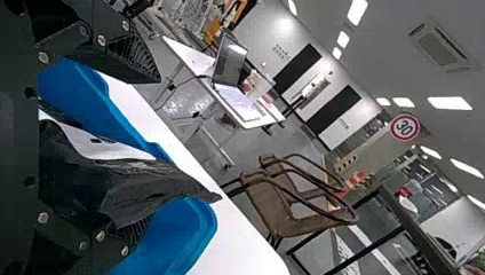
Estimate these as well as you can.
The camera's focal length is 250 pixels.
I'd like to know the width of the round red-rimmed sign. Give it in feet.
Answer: around 1.5 ft
